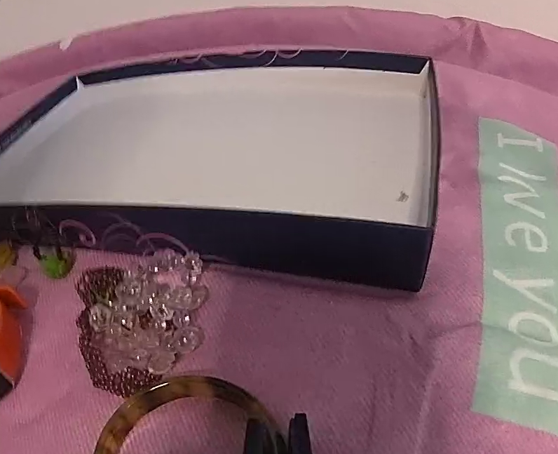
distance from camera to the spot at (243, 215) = 14.8 cm.
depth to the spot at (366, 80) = 28.3 cm.
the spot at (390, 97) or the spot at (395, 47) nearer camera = The spot at (390, 97).
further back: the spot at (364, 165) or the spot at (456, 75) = The spot at (456, 75).
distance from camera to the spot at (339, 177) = 21.4 cm.
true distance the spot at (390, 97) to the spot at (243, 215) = 18.0 cm.
